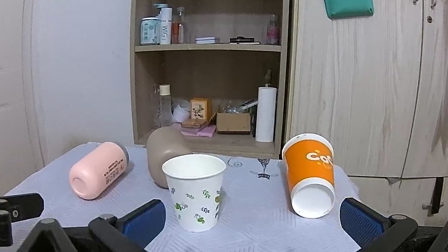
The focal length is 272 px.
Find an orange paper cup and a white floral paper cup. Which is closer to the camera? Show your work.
Orange paper cup: pixel (311, 173), depth ≈ 36.7 cm
White floral paper cup: pixel (196, 192), depth ≈ 30.0 cm
Depths: 30.0 < 36.7
Closer to the camera: white floral paper cup
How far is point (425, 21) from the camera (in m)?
0.635
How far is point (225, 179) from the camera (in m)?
0.463
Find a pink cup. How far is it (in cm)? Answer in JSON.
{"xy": [98, 170], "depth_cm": 35.8}
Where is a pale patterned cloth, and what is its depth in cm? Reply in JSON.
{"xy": [255, 248], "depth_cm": 30.0}
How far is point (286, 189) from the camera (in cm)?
44.1
